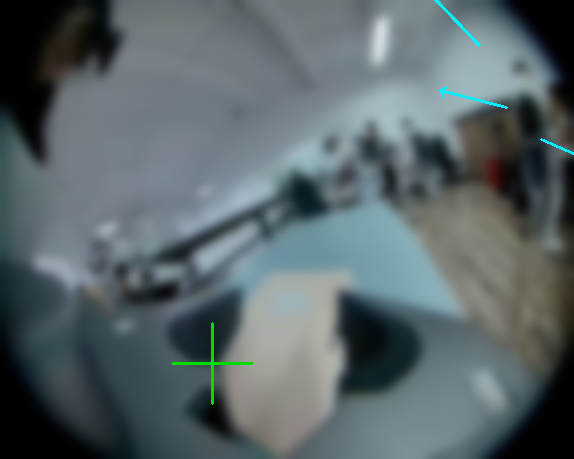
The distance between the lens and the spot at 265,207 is 3.8 feet.
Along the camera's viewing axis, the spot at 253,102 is 8.9 feet out.
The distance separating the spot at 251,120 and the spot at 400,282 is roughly 15.6 feet.
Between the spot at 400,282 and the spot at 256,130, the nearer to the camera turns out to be the spot at 400,282.
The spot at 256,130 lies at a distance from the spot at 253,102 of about 3.1 feet.
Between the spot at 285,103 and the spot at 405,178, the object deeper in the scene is the spot at 285,103.
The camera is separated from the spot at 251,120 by 11.2 feet.
